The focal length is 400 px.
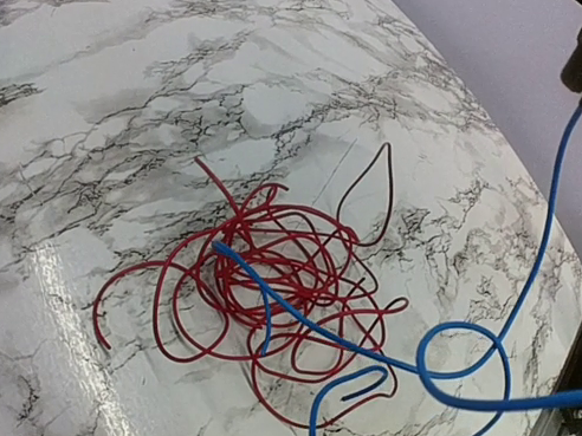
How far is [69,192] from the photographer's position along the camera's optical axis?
190 millimetres

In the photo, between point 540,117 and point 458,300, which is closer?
point 458,300

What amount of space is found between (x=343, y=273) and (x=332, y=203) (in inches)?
2.10

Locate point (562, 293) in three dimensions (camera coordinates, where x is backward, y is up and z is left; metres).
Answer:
(-0.395, -0.085, -0.325)

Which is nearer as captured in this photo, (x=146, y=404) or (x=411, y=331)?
(x=146, y=404)

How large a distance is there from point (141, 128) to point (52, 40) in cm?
10.5

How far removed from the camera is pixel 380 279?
0.857 feet

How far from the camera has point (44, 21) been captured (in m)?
0.24

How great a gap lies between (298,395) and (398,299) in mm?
103

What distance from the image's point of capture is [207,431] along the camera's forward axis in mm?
163

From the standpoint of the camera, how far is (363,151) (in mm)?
325

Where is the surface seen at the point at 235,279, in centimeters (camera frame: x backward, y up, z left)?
(-20.9, -3.2, 2.9)

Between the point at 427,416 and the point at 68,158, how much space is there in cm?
26.6

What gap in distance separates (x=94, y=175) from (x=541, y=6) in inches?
24.80

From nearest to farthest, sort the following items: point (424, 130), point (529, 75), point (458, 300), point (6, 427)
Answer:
point (6, 427)
point (458, 300)
point (424, 130)
point (529, 75)

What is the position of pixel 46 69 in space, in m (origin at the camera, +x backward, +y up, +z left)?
(-0.219, 0.101, 0.161)

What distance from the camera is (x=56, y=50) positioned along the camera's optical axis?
9.03 inches

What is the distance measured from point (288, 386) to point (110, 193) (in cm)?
14.0

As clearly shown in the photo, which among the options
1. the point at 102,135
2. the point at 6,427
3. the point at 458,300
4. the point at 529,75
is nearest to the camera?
the point at 6,427

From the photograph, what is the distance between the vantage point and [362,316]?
0.781 ft

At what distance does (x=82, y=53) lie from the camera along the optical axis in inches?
9.40

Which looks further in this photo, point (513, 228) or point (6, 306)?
point (513, 228)

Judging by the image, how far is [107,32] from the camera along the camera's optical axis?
0.26 meters
